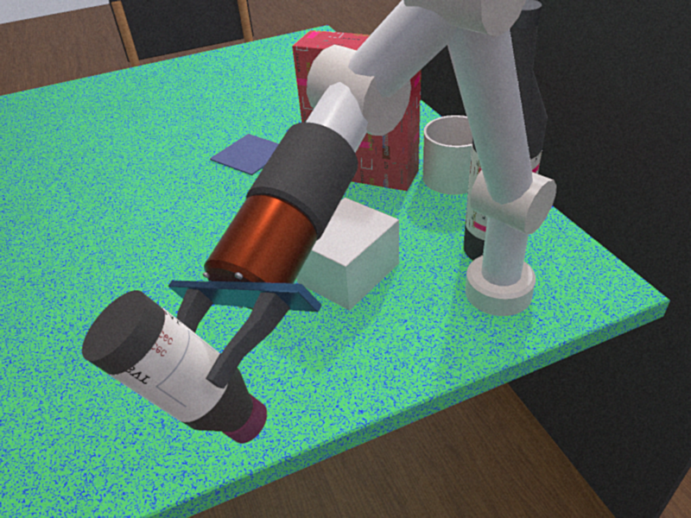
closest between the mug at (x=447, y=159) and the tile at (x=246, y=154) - The mug.
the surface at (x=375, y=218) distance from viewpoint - 0.697 m.
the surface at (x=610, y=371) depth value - 1.173 m.
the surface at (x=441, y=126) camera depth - 0.865 m.
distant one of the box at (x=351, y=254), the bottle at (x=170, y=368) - The box.
